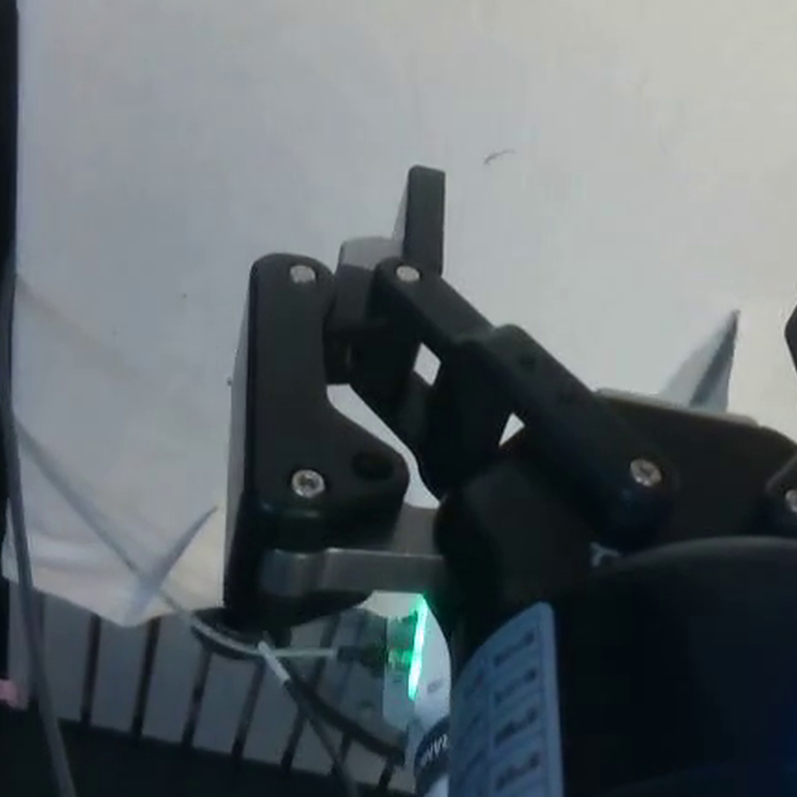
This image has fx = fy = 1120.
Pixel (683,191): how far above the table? 0.0 cm.
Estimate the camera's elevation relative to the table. 49.3 cm.
